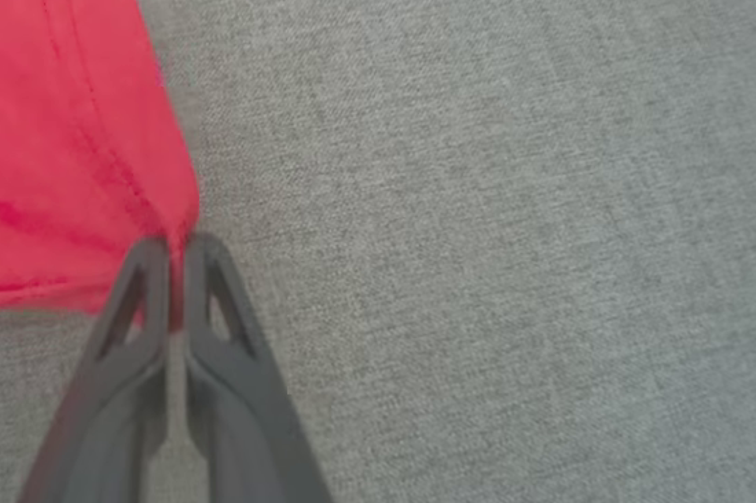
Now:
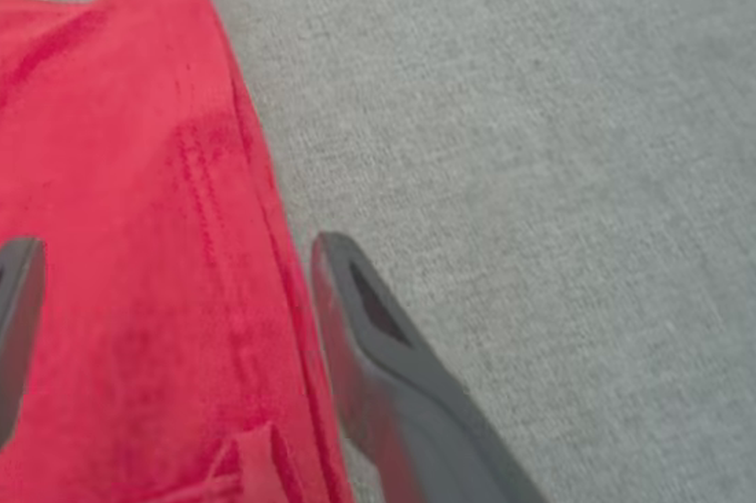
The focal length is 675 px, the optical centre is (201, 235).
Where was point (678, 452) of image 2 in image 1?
[499, 201]
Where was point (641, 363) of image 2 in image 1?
[472, 117]
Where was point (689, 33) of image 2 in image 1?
out of view
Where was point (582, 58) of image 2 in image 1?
out of view
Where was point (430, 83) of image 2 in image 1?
out of view
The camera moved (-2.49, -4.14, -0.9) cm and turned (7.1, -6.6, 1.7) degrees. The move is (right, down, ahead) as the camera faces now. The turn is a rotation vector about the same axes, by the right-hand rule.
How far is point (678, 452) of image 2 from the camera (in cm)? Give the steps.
Same point in image 1: (499, 201)
Lens distortion: too large to triangulate
Estimated depth ~ 15.1 cm
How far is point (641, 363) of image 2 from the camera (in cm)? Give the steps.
Same point in image 1: (472, 117)
Lens distortion: small
Corrected for the turn = (472, 117) rotated by (-7.1, 6.6, -1.7) degrees = (560, 188)
Parallax in y = 188 - 363 = -175 px
Pixels from centre = 188 - 235 = -47 px
Depth = (focal length * move down - pixels from centre * move ahead) / parallax = (675 * (-4.14) - (-47) * (-0.9)) / (-175) = (-2794.5 - 42.3) / (-175) = -2836.8 / (-175) = 16.2 cm
